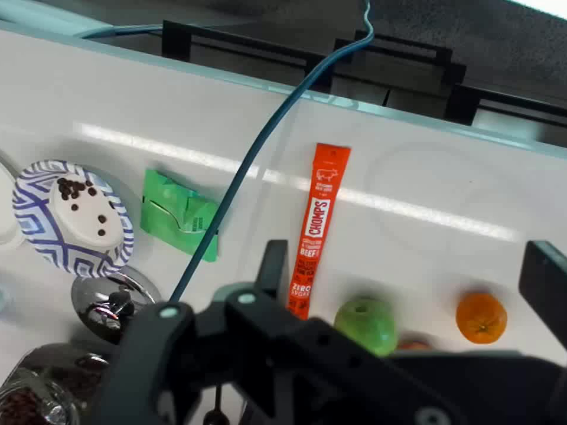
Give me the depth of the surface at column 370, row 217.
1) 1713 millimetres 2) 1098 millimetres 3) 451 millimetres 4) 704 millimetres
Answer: 3
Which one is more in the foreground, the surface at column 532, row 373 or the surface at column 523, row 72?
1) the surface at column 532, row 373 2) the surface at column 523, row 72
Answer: 1
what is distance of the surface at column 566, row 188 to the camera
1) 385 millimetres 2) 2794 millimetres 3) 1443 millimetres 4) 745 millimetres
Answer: 1
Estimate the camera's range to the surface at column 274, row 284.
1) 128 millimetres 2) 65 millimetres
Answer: 1
